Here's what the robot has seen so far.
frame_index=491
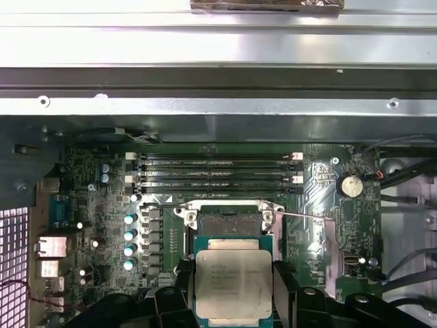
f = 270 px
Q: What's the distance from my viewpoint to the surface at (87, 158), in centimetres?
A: 25.6
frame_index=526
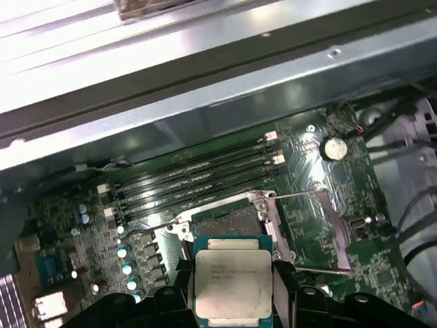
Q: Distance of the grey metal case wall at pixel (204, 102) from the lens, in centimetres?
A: 9.5
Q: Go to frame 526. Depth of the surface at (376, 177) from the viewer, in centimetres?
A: 24.4
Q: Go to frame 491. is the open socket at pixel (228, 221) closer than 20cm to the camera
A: nope
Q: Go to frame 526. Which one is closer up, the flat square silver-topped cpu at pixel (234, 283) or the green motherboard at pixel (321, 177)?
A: flat square silver-topped cpu
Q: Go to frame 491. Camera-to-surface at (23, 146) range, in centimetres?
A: 17.1
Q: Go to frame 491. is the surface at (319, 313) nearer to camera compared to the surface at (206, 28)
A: yep
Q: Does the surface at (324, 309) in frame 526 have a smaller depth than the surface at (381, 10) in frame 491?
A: yep
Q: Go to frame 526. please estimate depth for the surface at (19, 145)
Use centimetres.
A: 9.3
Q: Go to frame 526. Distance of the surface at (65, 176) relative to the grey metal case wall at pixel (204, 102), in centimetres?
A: 16.0
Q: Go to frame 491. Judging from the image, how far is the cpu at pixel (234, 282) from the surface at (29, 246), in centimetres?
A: 17.4
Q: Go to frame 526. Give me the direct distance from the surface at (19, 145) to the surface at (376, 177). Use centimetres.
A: 26.1
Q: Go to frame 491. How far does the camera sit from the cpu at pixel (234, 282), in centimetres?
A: 15.1
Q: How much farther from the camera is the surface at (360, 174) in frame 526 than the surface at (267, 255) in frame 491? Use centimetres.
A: 8.9
